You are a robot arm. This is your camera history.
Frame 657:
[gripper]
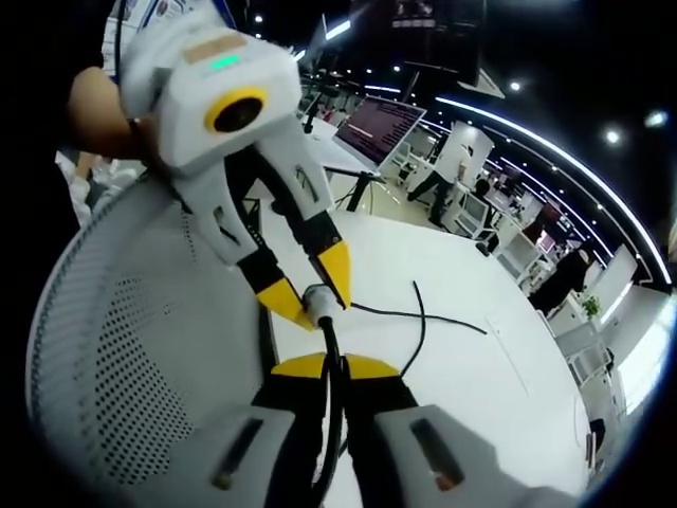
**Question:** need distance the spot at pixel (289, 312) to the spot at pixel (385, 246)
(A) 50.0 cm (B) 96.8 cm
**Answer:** (A)

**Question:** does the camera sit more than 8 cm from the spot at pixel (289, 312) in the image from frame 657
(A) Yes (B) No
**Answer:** (A)

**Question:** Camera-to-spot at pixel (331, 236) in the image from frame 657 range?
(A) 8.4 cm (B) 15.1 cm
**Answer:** (B)

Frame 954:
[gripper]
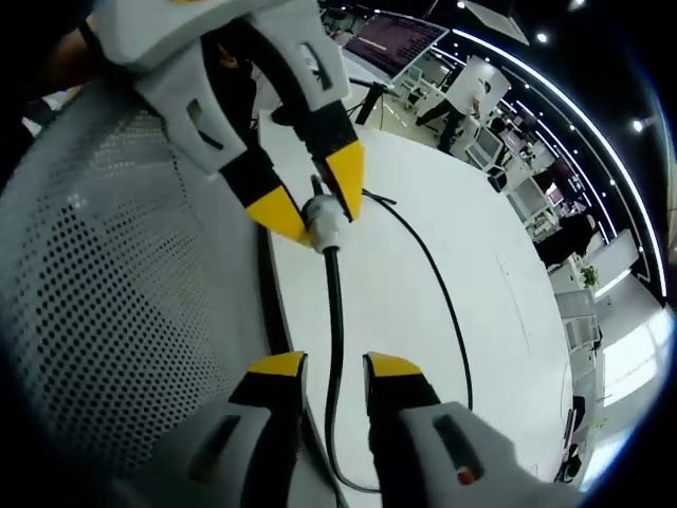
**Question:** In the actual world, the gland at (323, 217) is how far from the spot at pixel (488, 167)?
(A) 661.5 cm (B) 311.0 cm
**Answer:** (B)

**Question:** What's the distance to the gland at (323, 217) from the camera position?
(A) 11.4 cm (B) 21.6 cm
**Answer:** (A)

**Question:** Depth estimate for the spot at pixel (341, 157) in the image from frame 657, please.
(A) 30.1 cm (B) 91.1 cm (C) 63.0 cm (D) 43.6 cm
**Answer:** (C)

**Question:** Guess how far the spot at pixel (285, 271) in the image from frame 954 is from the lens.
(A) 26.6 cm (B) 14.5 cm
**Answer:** (A)

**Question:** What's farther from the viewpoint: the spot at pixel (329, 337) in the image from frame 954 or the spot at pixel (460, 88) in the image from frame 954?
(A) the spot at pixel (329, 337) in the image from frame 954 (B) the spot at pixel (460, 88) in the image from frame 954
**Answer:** (B)

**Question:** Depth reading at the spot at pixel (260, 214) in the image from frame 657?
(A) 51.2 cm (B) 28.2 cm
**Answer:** (A)

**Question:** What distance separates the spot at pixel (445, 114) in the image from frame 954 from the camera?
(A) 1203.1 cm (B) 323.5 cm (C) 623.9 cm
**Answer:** (B)

